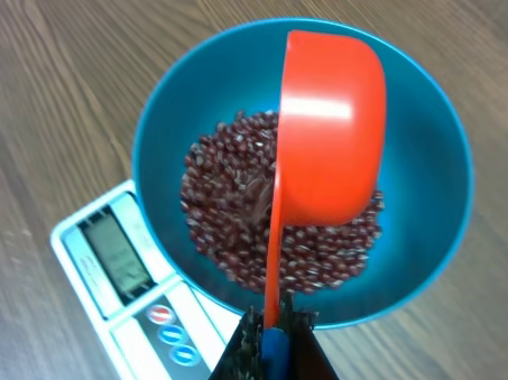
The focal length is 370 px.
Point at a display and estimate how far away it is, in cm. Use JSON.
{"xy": [126, 270], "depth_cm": 23.3}
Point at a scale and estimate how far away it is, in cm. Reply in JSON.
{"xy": [164, 328], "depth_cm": 22.4}
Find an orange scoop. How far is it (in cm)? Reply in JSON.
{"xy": [333, 96], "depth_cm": 9.2}
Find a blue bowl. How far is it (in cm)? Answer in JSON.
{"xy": [223, 79], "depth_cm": 21.7}
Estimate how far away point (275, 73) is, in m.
0.232
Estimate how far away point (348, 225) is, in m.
0.223
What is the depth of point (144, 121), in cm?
17.7
